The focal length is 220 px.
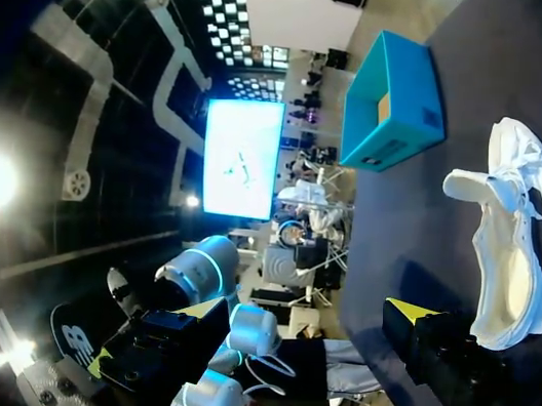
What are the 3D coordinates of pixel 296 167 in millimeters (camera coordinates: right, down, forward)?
(583, -846, 5081)

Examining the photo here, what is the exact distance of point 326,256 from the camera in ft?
8.976

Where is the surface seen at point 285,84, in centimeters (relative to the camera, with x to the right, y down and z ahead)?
(30.8, -352.5, 573.6)

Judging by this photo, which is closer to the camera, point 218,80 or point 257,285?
point 257,285

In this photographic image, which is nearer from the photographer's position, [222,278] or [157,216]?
[222,278]

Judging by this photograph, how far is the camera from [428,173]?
391 millimetres

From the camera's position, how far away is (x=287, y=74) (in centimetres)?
561.7

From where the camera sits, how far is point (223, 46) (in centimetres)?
528.6

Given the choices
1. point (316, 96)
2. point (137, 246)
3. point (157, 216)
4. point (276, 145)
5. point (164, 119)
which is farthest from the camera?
point (316, 96)

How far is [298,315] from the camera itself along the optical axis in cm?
407.0

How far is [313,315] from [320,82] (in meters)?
5.971

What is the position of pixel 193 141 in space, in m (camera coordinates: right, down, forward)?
(-2.231, -1.738, 5.713)

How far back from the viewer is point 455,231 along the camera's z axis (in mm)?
283

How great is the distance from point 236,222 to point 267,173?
466.6 centimetres

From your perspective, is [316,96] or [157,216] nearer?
[157,216]

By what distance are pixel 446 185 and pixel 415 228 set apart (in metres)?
0.341

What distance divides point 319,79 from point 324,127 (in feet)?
5.333

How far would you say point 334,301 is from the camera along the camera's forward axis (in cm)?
329.3

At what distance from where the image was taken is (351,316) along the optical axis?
2.385 ft

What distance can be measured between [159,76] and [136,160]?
2.005 metres

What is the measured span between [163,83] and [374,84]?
522.5cm

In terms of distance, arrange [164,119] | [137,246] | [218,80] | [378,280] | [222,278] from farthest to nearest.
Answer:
[218,80] → [164,119] → [137,246] → [378,280] → [222,278]

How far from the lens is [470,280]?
0.716 feet
